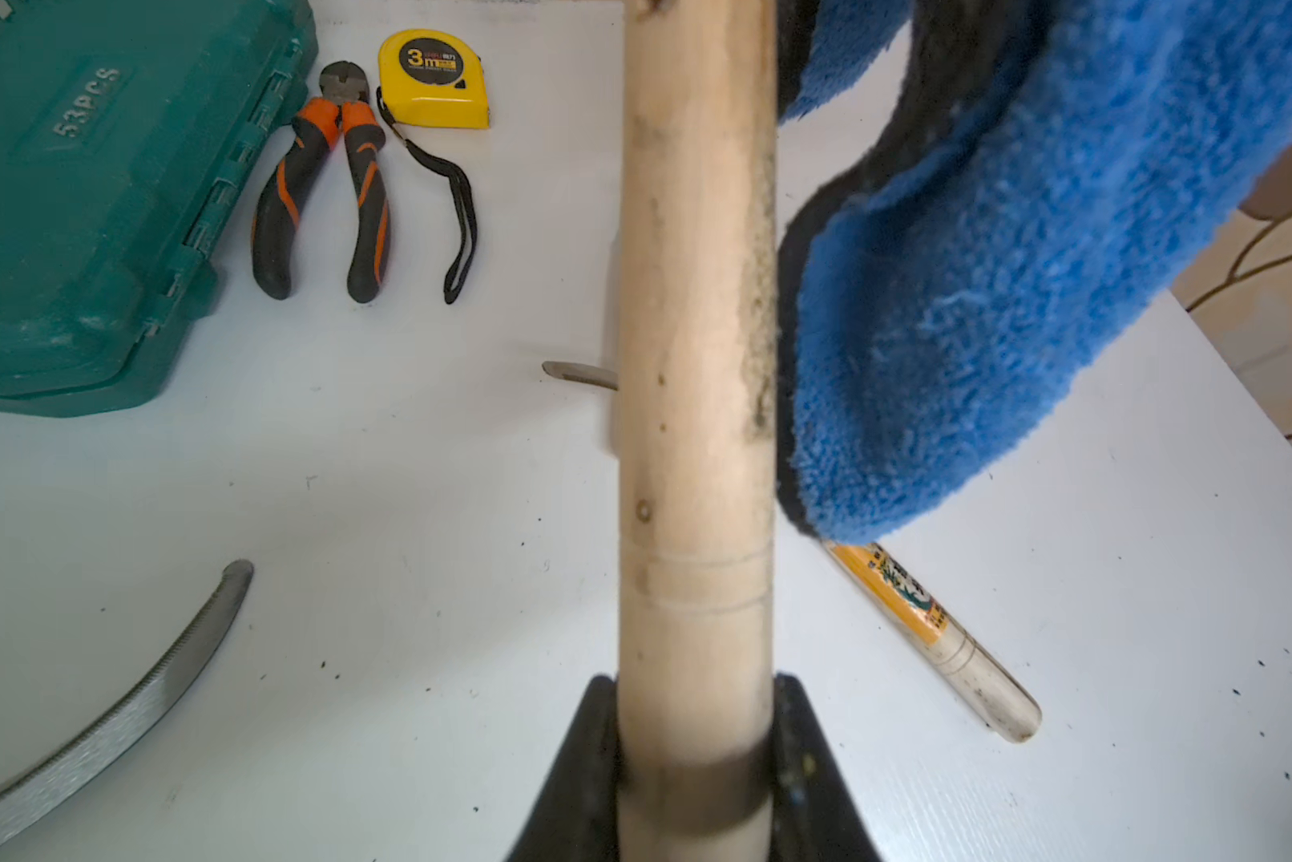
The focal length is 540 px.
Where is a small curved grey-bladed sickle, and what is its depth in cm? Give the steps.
Pixel: (694, 320)
Edges: (614, 401), (774, 401)
Span in pixels = 774 - 614 = 160 px
Real span ≈ 2.1 cm
Distance from the camera = focal length · real span / span in pixels = 540 · 2.1 / 160 = 7.1 cm
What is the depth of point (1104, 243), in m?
0.071
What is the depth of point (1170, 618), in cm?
33.2
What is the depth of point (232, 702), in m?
0.198
